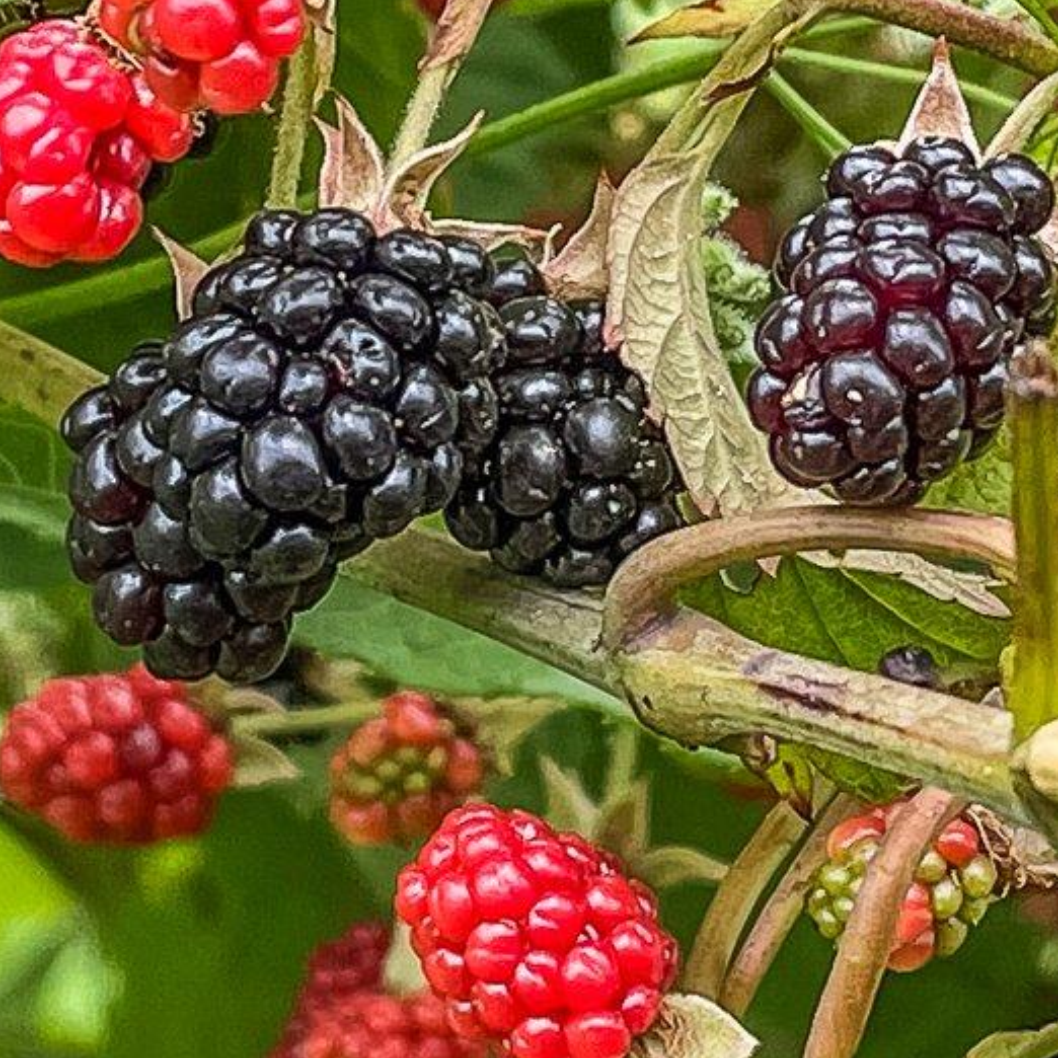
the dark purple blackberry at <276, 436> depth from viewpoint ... 18.7 cm.
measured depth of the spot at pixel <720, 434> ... 20.4 cm.
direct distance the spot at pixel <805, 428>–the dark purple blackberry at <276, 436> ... 2.5 cm.
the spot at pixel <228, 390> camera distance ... 18.9 cm.
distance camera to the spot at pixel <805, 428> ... 18.4 cm.
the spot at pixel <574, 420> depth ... 19.5 cm.
